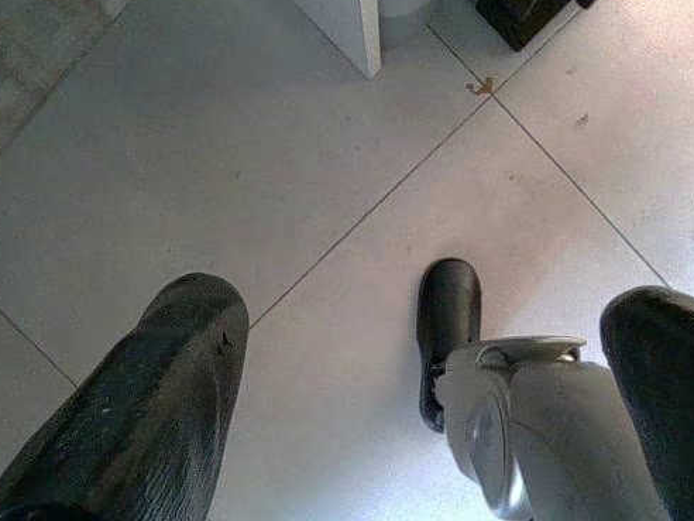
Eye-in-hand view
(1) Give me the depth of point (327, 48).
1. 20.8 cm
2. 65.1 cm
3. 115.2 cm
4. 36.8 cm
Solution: 2
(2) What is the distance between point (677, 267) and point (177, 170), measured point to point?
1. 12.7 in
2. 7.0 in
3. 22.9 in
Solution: 3
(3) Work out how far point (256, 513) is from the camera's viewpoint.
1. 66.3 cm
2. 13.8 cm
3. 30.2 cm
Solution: 1
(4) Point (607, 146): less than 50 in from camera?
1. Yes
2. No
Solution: 1
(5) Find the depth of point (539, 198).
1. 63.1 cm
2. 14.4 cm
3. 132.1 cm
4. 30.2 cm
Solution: 1
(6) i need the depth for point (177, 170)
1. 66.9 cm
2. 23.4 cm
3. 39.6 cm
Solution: 1
